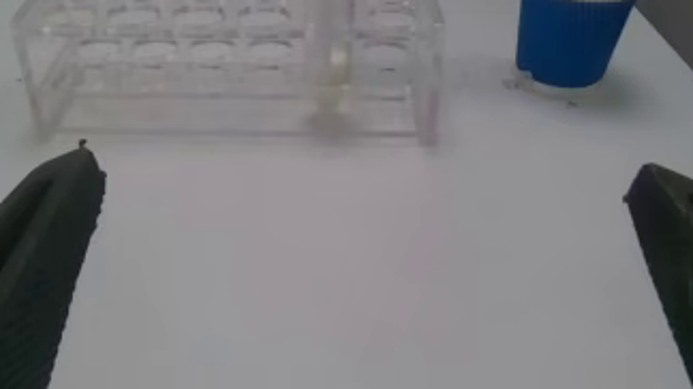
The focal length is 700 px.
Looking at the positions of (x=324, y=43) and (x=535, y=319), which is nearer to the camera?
(x=535, y=319)

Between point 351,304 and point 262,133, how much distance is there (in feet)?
0.474

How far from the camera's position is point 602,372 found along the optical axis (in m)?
0.289

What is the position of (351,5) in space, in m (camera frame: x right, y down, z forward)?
(0.002, -0.103, 0.383)

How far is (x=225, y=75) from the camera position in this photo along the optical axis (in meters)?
0.418

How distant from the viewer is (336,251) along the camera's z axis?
0.340m

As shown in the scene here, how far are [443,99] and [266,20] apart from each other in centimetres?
12.9

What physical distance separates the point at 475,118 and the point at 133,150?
210 millimetres

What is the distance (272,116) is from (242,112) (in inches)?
0.73

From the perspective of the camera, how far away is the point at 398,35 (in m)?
0.399

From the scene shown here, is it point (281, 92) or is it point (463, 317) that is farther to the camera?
point (281, 92)

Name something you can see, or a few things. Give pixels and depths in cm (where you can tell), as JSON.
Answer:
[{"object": "white-pigment tube", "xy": [332, 11], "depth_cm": 37.9}, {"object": "blue band", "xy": [582, 11]}]

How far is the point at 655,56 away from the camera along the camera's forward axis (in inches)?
20.44

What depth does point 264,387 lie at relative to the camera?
0.275 meters

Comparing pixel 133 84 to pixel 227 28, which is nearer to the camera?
pixel 227 28

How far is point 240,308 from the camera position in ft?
1.006

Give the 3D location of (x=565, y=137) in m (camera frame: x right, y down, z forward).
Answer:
(0.132, -0.034, 0.427)

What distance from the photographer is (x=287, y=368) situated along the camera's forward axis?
0.283 metres
